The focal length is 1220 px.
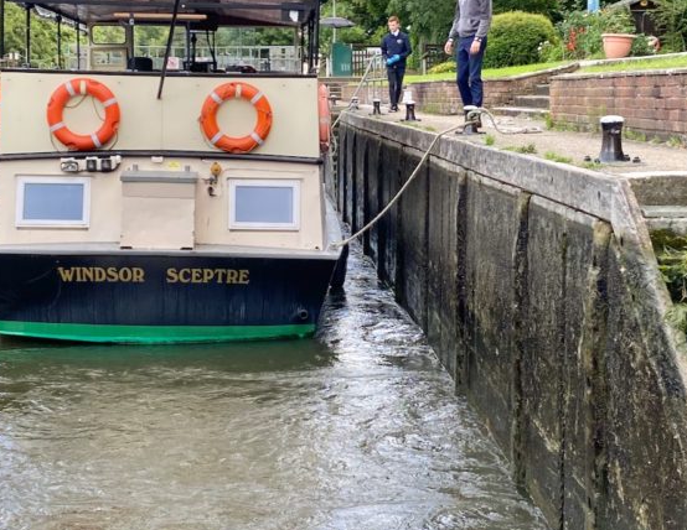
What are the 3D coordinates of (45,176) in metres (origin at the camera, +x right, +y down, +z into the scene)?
(-2.92, -0.87, 11.81)

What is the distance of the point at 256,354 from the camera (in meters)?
12.0

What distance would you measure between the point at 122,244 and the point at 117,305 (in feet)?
2.42

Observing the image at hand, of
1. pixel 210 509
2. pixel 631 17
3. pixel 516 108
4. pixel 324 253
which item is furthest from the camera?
pixel 631 17

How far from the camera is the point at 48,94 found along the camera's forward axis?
11.9 meters

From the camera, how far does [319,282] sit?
39.7ft

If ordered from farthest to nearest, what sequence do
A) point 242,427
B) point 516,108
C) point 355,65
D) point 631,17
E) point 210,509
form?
point 355,65, point 631,17, point 516,108, point 242,427, point 210,509

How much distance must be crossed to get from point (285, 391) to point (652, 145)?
164 inches

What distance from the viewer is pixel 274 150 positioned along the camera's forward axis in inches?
479

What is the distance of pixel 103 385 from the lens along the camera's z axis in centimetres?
1097

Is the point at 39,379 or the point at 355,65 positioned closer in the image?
the point at 39,379

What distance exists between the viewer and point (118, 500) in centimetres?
814

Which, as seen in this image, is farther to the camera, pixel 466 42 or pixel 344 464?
pixel 466 42

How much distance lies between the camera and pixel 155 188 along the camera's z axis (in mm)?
11605

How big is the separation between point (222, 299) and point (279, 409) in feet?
6.39

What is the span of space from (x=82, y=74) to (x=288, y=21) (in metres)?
3.22

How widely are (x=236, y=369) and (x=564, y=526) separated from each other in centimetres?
511

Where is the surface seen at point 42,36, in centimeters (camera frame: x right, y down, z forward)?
(-1460, -1111, 5859)

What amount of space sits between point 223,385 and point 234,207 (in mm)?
1909

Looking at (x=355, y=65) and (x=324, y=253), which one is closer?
(x=324, y=253)

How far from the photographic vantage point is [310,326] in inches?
488

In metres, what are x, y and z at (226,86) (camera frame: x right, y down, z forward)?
(-1.17, -1.78, 12.06)

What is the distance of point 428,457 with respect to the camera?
9095 mm
